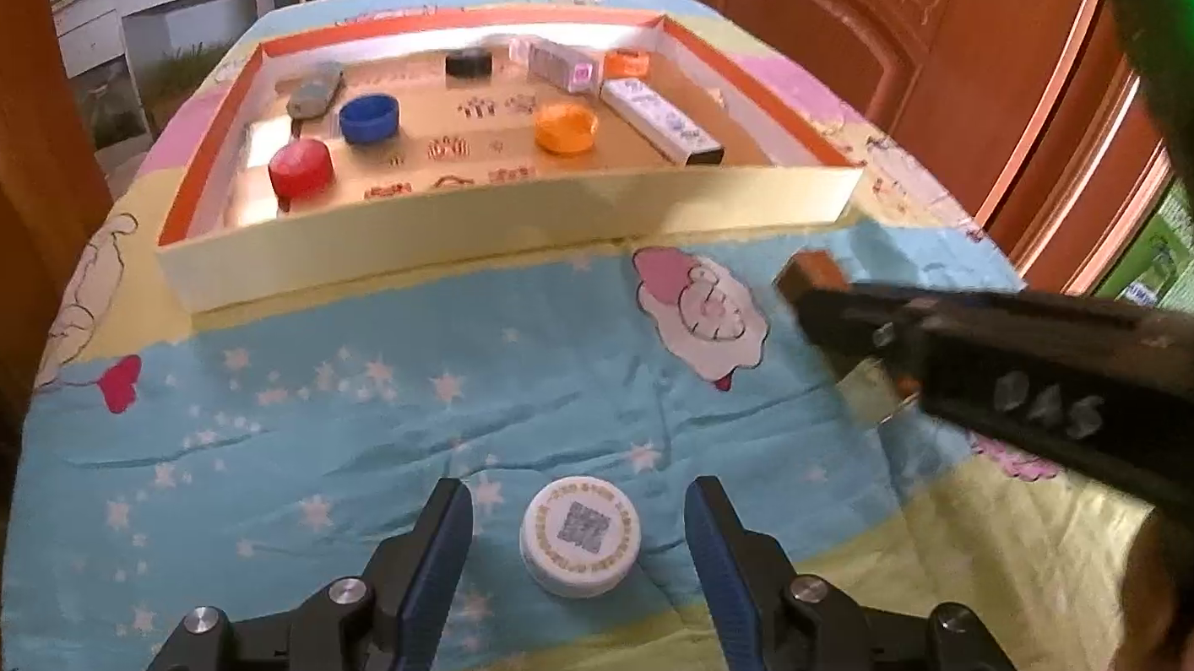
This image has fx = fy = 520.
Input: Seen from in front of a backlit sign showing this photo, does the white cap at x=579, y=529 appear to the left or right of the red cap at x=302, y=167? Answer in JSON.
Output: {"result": "right"}
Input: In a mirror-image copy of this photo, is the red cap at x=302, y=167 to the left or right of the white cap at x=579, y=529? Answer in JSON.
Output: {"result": "right"}
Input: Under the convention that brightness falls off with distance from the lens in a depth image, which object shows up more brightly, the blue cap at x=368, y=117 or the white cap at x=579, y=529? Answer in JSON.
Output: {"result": "the white cap"}
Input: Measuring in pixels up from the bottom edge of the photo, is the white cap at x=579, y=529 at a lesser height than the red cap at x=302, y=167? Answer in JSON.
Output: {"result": "yes"}
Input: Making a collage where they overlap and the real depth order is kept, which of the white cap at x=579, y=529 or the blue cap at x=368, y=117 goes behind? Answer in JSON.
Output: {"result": "the blue cap"}
